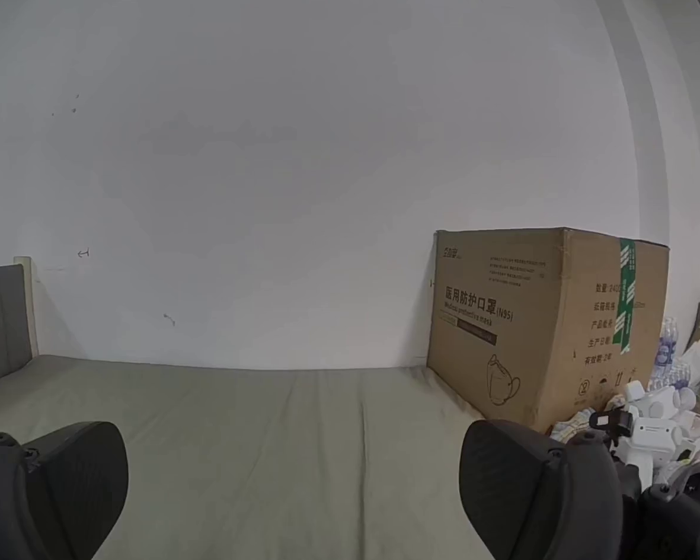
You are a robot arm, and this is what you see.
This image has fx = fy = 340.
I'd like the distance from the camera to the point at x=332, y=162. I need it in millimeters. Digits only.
1068
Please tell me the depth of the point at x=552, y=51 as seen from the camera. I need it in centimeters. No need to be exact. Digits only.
120
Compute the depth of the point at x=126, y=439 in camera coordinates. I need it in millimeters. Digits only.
553
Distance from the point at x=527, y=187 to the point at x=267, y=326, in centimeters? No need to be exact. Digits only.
114
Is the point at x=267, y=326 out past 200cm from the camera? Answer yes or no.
No.
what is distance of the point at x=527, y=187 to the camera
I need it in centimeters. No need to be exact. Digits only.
123
